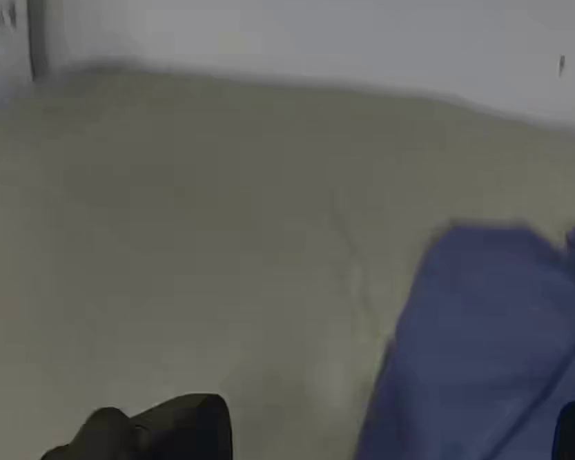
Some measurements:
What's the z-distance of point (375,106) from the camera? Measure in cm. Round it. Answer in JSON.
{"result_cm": 68}
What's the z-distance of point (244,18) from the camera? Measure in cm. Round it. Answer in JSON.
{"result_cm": 97}
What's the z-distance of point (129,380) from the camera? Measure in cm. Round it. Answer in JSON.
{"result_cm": 24}
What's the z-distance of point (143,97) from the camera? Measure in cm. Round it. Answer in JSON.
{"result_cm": 61}
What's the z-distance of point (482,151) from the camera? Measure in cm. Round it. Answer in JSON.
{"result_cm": 56}
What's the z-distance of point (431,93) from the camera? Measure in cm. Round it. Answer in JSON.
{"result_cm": 81}
